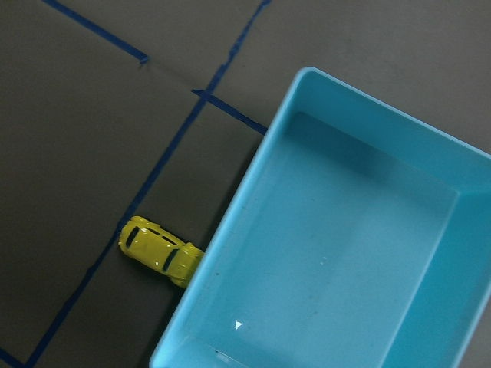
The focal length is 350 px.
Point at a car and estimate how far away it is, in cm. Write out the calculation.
Location: (143, 241)
Edge pixels: (149, 267), (169, 232)
Size in pixels = sqrt((169 - 149)^2 + (267 - 232)^2) = 40 px
Physical size: about 4.4 cm
Distance from the camera = focal length * physical size / size in pixels = 350 * 4.4 / 40 = 38.5 cm
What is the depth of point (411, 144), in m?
0.385
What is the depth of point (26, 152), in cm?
44.5
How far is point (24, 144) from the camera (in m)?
0.446
